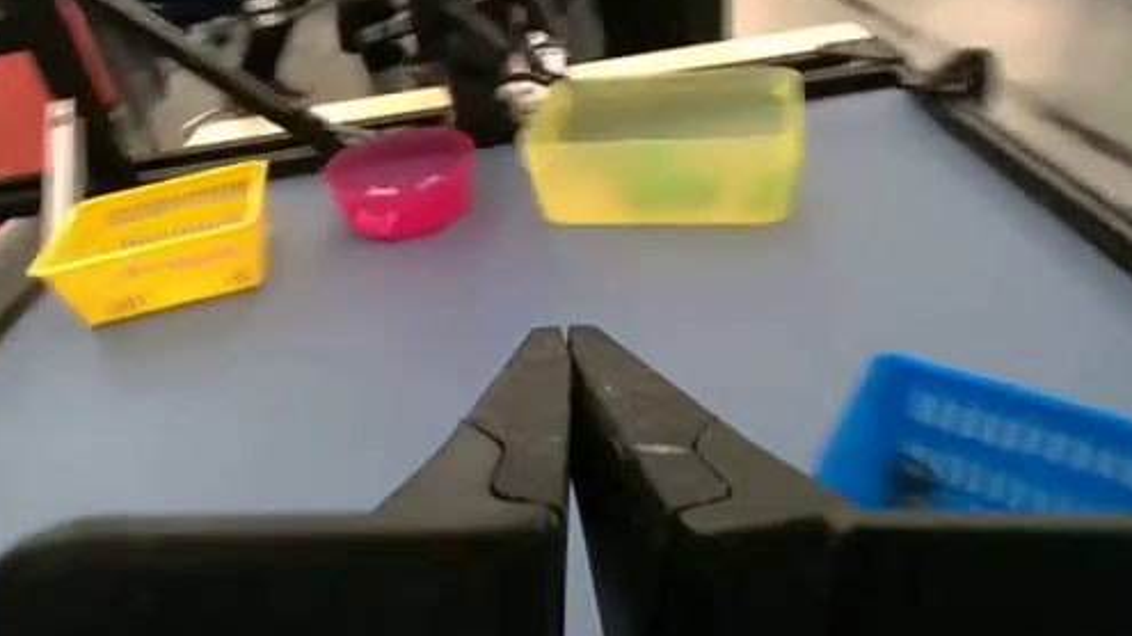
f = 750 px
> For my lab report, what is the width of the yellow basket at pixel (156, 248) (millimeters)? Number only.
154
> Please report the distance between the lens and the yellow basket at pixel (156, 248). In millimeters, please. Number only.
507
